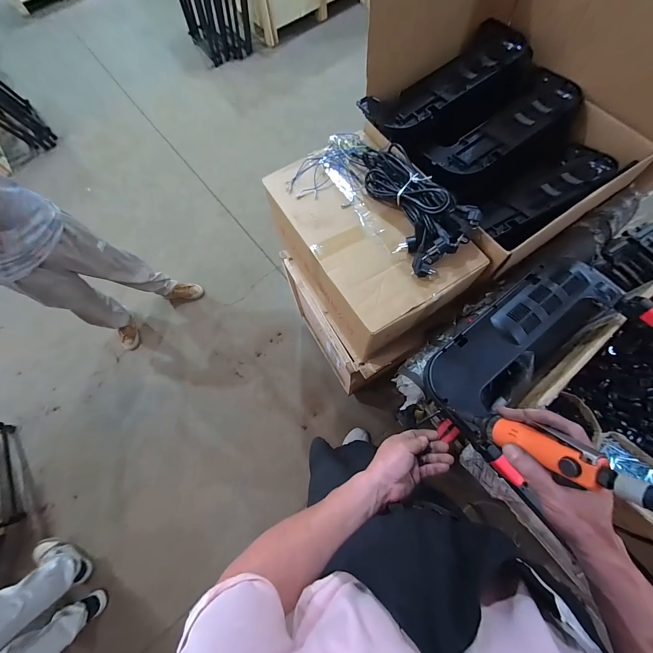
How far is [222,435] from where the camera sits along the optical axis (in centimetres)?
156.3

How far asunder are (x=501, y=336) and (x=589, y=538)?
15.48 inches

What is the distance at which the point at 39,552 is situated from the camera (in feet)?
4.110

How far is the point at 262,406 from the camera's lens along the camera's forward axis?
62.89 inches

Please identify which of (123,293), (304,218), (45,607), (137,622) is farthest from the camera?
(123,293)

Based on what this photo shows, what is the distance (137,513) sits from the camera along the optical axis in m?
1.401

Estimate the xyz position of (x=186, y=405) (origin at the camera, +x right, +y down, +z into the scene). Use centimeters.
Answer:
(-77.8, 44.0, 156.9)

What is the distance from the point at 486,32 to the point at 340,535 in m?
1.275

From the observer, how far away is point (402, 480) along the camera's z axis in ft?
1.579

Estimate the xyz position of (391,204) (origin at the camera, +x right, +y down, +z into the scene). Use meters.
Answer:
(0.170, -0.322, 0.744)

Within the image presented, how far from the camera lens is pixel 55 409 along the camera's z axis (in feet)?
5.134

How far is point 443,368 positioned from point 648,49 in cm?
92.9

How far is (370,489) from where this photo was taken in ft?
1.481

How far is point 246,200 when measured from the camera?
1.997 metres

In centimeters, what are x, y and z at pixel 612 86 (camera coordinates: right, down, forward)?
(77.8, -65.1, 76.8)

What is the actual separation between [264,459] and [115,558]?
0.774m

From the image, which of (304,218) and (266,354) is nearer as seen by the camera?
(304,218)

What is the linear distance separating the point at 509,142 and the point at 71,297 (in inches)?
66.96

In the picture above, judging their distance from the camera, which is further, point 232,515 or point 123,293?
point 123,293

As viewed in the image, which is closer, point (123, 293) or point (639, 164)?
point (639, 164)

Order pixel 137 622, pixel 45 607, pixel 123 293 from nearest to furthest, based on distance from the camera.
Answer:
pixel 45 607 < pixel 137 622 < pixel 123 293

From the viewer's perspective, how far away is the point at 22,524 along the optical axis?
139.1 centimetres

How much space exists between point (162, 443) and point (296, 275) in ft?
3.995
